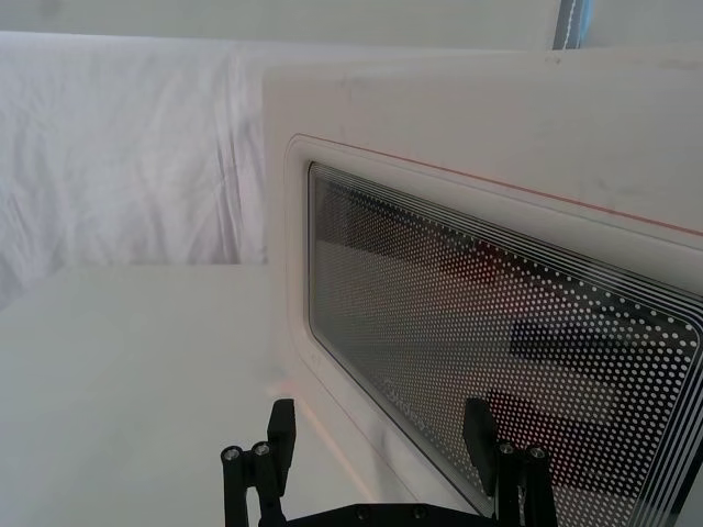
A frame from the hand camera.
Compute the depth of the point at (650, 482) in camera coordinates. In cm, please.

14.7

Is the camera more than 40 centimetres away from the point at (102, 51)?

Yep

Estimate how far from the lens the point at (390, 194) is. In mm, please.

210

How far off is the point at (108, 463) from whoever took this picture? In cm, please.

30.5

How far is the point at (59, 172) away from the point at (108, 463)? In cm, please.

48.0

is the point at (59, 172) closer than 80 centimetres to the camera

Yep

